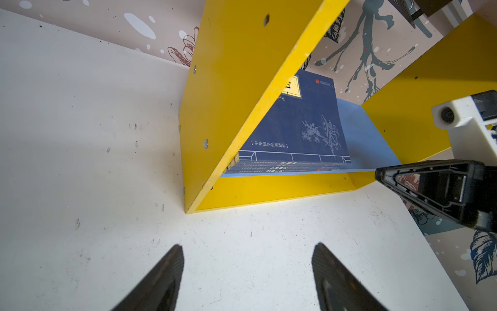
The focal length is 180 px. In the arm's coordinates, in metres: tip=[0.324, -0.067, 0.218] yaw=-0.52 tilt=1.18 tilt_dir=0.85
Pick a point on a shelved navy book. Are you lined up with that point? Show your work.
Shelved navy book: at (295, 140)
Where the gripper would land if lowered straight down: (178, 282)
Gap right in the picture ≈ 0.077 m
Gap up in the picture ≈ 0.120 m
Picture right, in the arm's axes = (cos(yaw), sin(yaw)) = (cos(-0.52), sin(-0.52)) = (0.868, -0.497)
Picture up, in the arm's axes = (-sin(yaw), cos(yaw)) = (0.497, 0.868)
Move = gap right × picture right + gap up × picture up = 0.077 × (0.868, -0.497) + 0.120 × (0.497, 0.868) = (0.126, 0.066) m
Goal = tip + move = (0.324, -0.067) + (0.126, 0.066) = (0.450, -0.001) m
Distance to move = √(0.126² + 0.066²) = 0.142 m
Lined up (within 0.02 m)? 0.142 ≥ 0.02, so no
